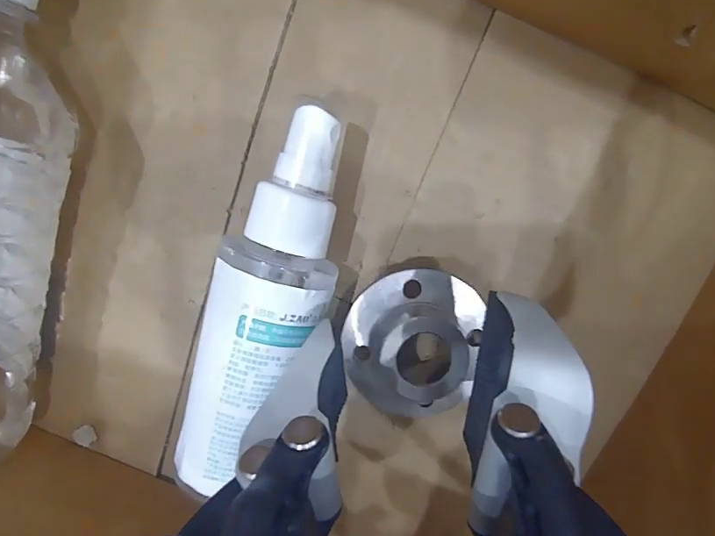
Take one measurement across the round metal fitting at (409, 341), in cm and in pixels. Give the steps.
Physical span ≈ 5.5 cm
Opposite edges: (395, 414), (424, 269)
Span in pixels = sqrt((424 - 395)^2 + (414 - 269)^2) = 148 px
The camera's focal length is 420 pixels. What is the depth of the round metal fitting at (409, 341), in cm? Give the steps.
Depth = focal length * physical span / span in pixels = 420 * 5.5 / 148 = 15.6 cm
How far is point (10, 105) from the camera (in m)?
0.116
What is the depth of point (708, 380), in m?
0.132
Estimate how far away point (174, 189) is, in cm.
15.4
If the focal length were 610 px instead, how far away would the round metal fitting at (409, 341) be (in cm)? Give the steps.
Depth = focal length * physical span / span in pixels = 610 * 5.5 / 148 = 22.7 cm
